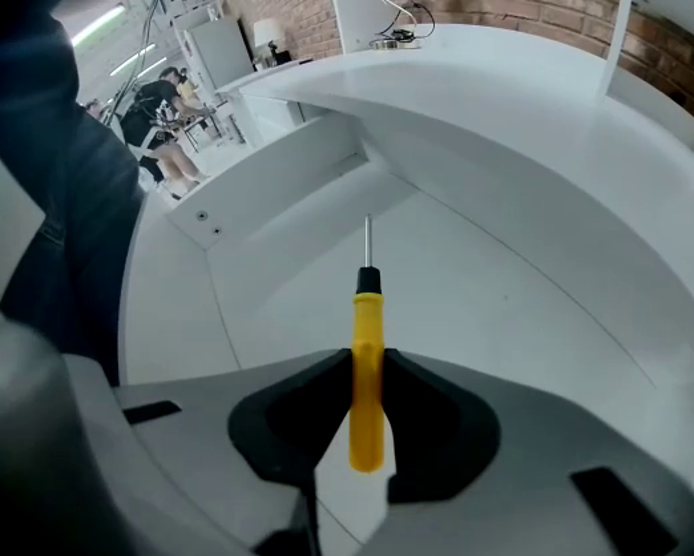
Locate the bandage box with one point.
I don't see any bandage box in this image.
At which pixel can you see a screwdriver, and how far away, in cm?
(x=367, y=343), 10.4 centimeters
